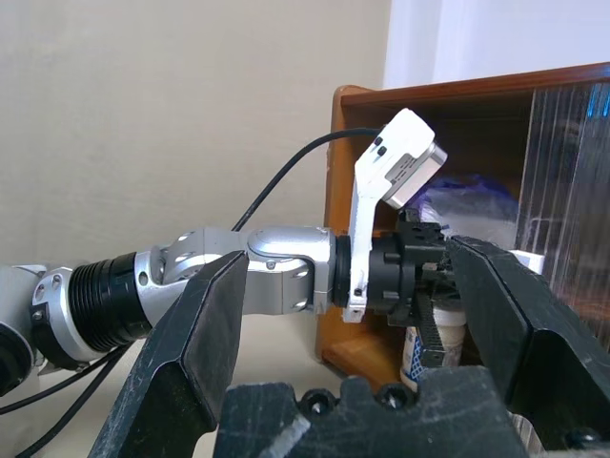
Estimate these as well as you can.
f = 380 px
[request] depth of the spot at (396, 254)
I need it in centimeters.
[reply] About 23 cm.
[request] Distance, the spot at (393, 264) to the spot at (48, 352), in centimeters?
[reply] Straight line: 21 cm.
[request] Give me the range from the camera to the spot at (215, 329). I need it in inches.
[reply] Close to 3 in.
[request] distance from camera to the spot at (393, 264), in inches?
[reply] Maybe 9 in.
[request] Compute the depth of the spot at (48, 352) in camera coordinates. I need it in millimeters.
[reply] 218 mm, roughly.
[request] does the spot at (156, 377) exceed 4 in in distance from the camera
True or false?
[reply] false
